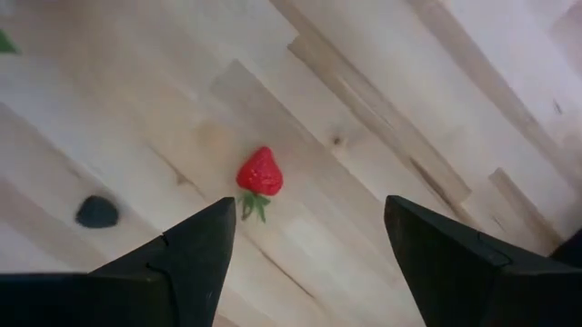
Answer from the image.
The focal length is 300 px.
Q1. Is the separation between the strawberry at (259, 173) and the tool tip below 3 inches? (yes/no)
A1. no

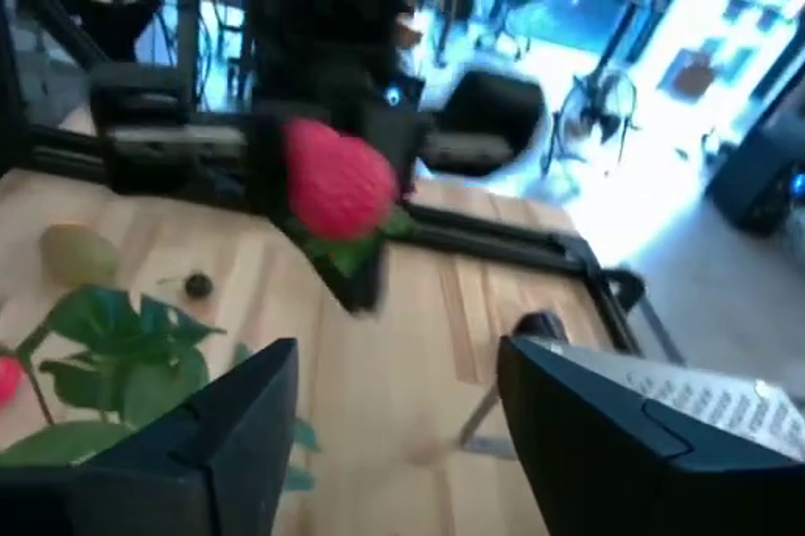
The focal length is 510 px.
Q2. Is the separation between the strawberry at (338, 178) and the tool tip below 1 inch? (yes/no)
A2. no

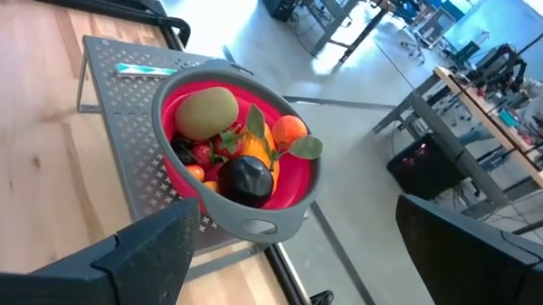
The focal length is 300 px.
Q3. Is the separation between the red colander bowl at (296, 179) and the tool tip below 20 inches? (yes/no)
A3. yes

